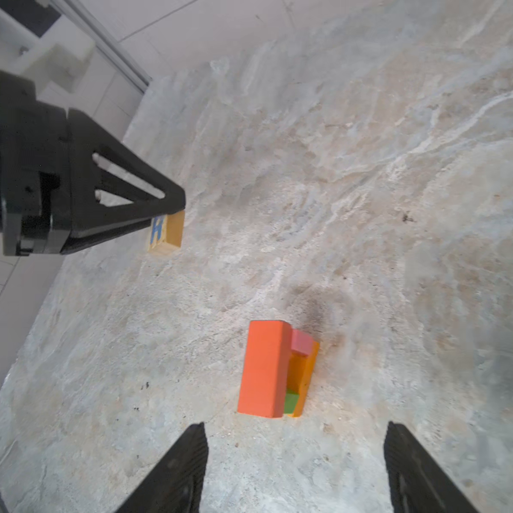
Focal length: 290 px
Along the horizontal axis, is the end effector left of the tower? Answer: No
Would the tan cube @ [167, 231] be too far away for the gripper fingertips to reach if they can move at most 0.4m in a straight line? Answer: No
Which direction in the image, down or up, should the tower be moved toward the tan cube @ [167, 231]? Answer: up
